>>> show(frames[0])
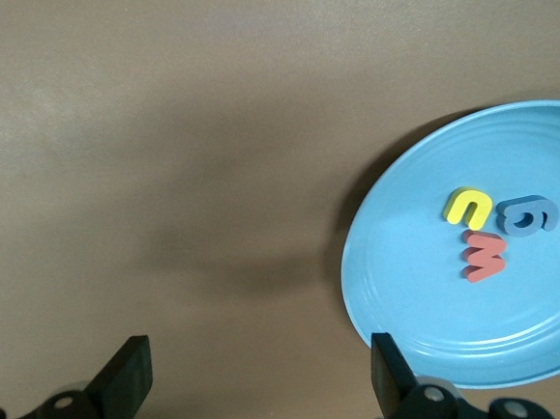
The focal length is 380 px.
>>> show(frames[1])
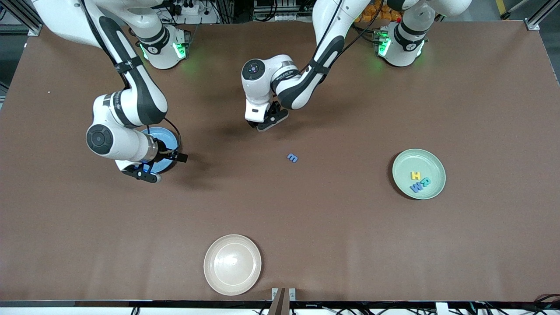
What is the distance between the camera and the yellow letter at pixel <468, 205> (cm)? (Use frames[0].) 22.9 cm
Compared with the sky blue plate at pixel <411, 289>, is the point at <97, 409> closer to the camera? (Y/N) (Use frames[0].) Y
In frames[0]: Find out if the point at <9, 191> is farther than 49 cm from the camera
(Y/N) N
